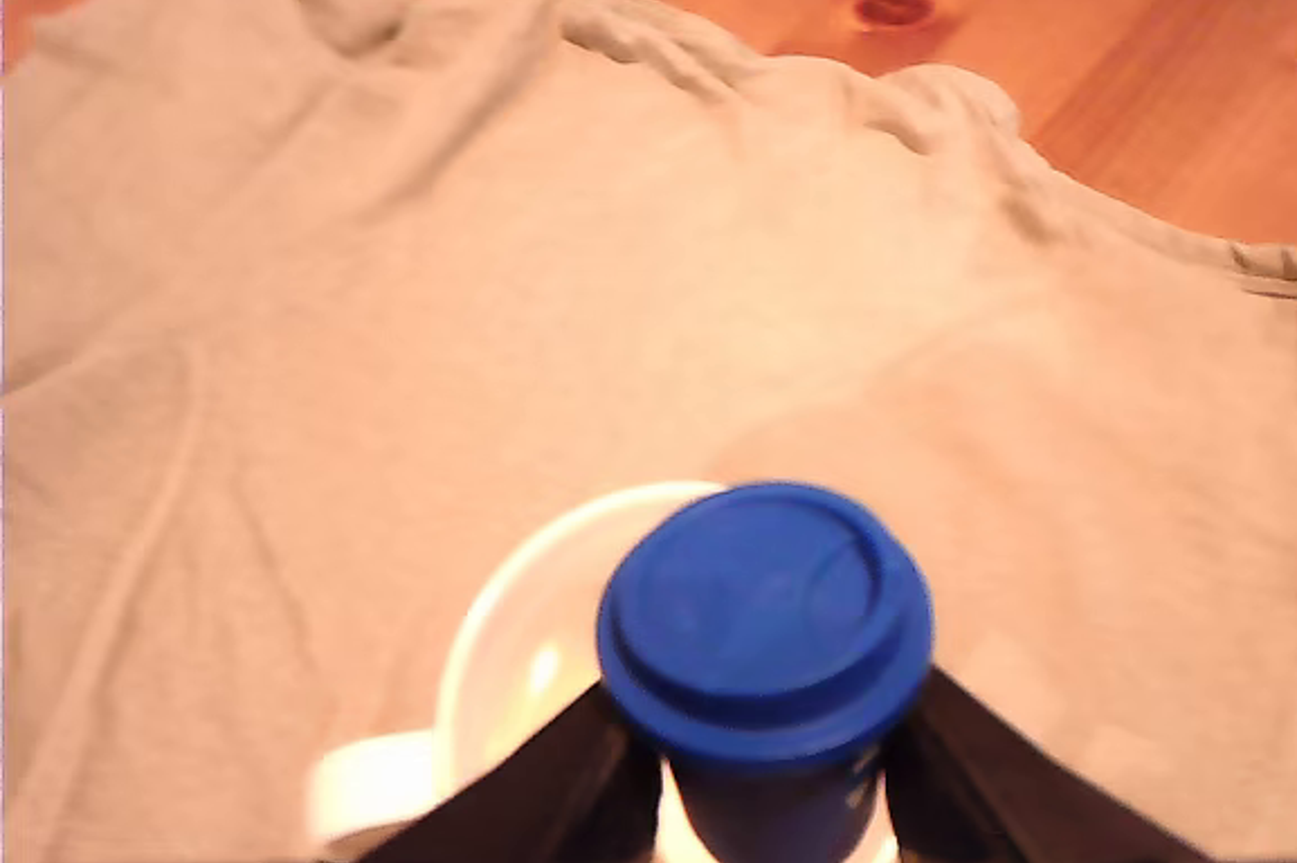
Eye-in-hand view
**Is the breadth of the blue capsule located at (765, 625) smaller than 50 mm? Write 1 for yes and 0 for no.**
1

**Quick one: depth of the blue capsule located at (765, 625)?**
It's 100 mm away.

